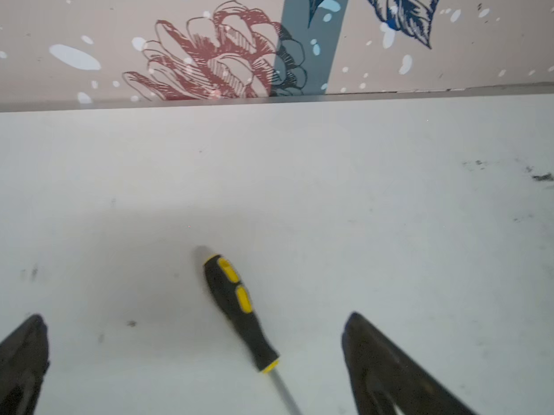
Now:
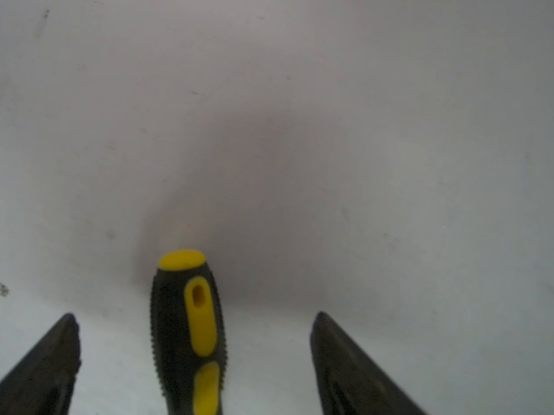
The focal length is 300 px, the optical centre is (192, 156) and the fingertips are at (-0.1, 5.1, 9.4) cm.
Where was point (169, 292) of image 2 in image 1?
[210, 264]
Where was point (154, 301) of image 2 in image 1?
[207, 274]
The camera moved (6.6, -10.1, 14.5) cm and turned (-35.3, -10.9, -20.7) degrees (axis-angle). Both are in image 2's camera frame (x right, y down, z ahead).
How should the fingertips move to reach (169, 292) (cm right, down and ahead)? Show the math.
Same point in image 1: (210, 264)
Lens distortion: small
Corrected for the turn = (210, 264) rotated by (35.3, 10.9, 20.7) degrees = (262, 87)
Shift in y = 87 − 292 = -205 px
Pixels from centre = 87 − 156 = -69 px
Depth = (focal length × move down − pixels from centre × move ahead) / shift = (300 × (-10.1) − (-69) × 14.5) / (-205) = (-3030 − (-1000.5)) / (-205) = -2029.5 / (-205) = 9.9 cm
Right of the camera ≈ -0.8 cm
Down from the camera ≈ 4.2 cm
From the fingertips = (right, down, depth) − fingertips = (-0.8, 4.2, 9.9) − (-0.1, 5.1, 9.4) = (-0.7, -0.9, 0.5) cm
If I closed now, would that point be between the fingertips? maybe
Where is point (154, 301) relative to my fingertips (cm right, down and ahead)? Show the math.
Same point in image 1: (207, 274)
Lens distortion: small
Corrected for the turn = (207, 274) rotated by (35.3, 10.9, 20.7) degrees = (255, 94)
Shift in y = 94 − 301 = -207 px
Pixels from centre = 94 − 156 = -62 px
Depth = (focal length × move down − pixels from centre × move ahead) / shift = (300 × (-10.1) − (-62) × 14.5) / (-207) = (-3030 − (-899)) / (-207) = -2131 / (-207) = 10.3 cm
Right of the camera ≈ -1.3 cm
Down from the camera ≈ 4.7 cm
From the fingertips = (right, down, depth) − fingertips = (-1.3, 4.7, 10.3) − (-0.1, 5.1, 9.4) = (-1.2, -0.4, 0.9) cm
If I closed now, would that point be between the fingertips? maybe
